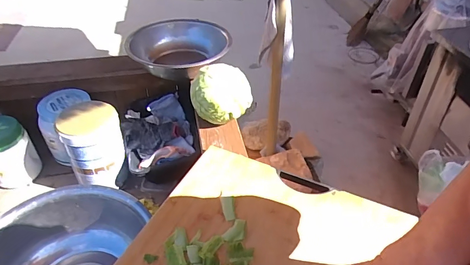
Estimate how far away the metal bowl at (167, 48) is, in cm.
87.5
